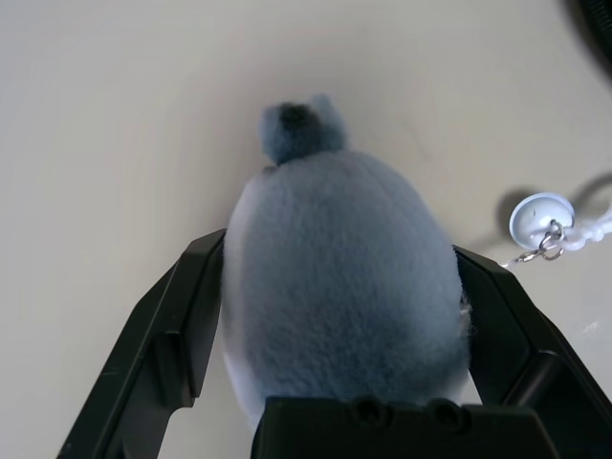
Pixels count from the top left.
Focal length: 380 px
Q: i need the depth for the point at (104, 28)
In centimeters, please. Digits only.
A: 17.8
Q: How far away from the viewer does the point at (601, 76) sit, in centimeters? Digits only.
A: 14.3
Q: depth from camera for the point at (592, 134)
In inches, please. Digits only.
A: 5.6
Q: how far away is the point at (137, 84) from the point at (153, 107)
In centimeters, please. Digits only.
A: 1.4
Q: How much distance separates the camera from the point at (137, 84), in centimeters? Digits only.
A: 17.7
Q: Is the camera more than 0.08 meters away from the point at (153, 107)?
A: yes
